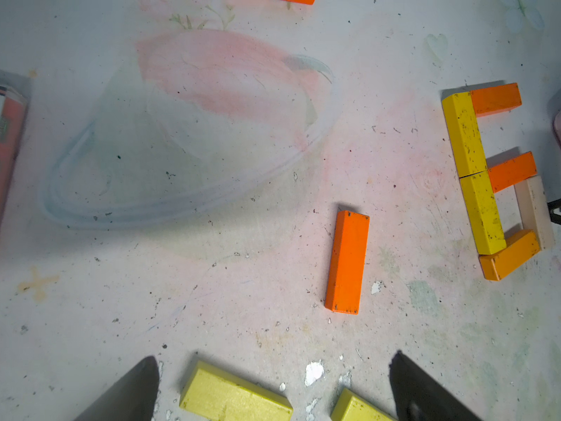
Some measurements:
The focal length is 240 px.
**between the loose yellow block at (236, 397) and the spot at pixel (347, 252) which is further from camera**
Looks like the spot at pixel (347, 252).

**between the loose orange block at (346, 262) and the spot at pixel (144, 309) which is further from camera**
Looks like the loose orange block at (346, 262).

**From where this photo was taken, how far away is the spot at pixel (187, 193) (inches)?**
Depth: 7.7 inches.

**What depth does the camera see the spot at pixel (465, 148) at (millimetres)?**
Approximately 280 millimetres.

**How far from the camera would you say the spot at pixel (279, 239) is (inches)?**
About 8.5 inches from the camera.

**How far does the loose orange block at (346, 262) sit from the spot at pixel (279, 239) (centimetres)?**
Looks like 6.6 centimetres.

